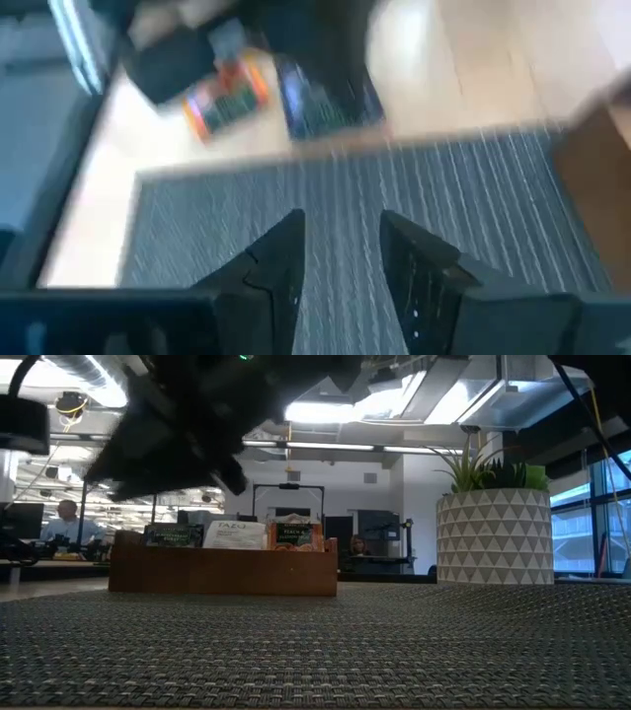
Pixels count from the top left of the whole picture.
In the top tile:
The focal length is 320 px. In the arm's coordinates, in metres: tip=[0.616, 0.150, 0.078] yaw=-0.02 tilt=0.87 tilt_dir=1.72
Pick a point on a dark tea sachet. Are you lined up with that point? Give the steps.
Dark tea sachet: pixel (330, 108)
Spot straight below the gripper: (361, 275)
Error right in the picture: about -0.013 m
Error up in the picture: about 0.110 m
Picture right, in the arm's axes = (cos(yaw), sin(yaw)) = (cos(-0.02), sin(-0.02)) = (1.000, -0.020)
Picture up, in the arm's axes = (-sin(yaw), cos(yaw)) = (0.020, 1.000)
Move = error right * picture right + error up * picture up = -0.013 * (1.000, -0.020) + 0.110 * (0.020, 1.000) = (-0.011, 0.110) m
Goal = tip + move = (0.616, 0.150) + (-0.011, 0.110) = (0.605, 0.260) m
Length of the move = sqrt((-0.011)^2 + 0.110^2) = 0.111 m
Lined up (within 0.02 m)? 0.111 >= 0.02, so no
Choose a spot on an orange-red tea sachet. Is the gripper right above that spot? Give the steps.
Orange-red tea sachet: pixel (226, 94)
Spot straight below the gripper: (361, 275)
Error right in the picture: about -0.092 m
Error up in the picture: about 0.135 m
Picture right, in the arm's axes = (cos(yaw), sin(yaw)) = (cos(-0.02), sin(-0.02)) = (1.000, -0.020)
Picture up, in the arm's axes = (-sin(yaw), cos(yaw)) = (0.020, 1.000)
Move = error right * picture right + error up * picture up = -0.092 * (1.000, -0.020) + 0.135 * (0.020, 1.000) = (-0.089, 0.137) m
Goal = tip + move = (0.616, 0.150) + (-0.089, 0.137) = (0.527, 0.287) m
Length of the move = sqrt((-0.089)^2 + 0.137^2) = 0.163 m
Lined up (within 0.02 m)? 0.163 >= 0.02, so no
